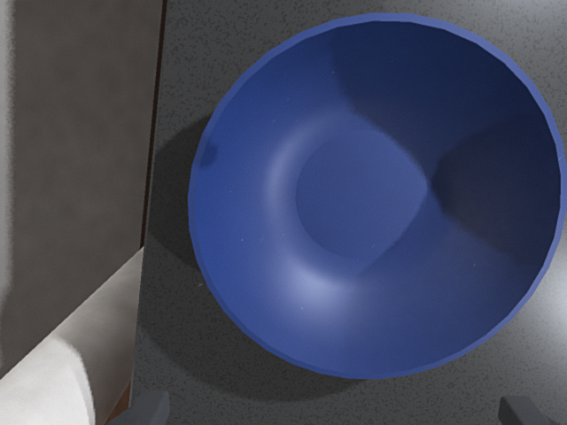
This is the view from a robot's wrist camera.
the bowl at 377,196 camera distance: 220 mm
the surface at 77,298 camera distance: 761 mm
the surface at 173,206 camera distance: 230 mm
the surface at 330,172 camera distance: 218 mm
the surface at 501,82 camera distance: 169 mm
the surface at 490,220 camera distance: 205 mm
